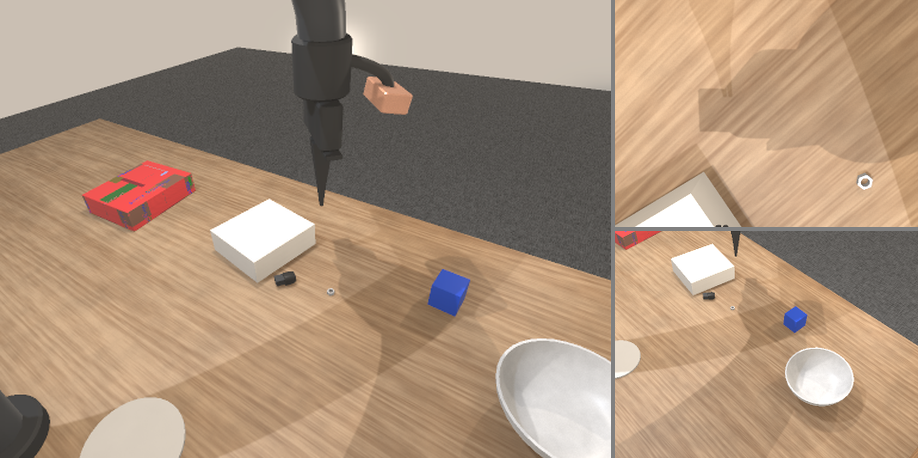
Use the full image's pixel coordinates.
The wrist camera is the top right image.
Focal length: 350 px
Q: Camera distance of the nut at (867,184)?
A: 25 centimetres.
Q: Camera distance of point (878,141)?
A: 25 centimetres.
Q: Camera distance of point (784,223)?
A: 26 centimetres.
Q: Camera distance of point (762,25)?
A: 23 centimetres.
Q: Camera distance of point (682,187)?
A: 24 centimetres.
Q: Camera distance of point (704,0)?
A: 23 centimetres.
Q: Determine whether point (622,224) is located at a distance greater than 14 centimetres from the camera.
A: Yep.
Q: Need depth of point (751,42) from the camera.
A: 24 centimetres.
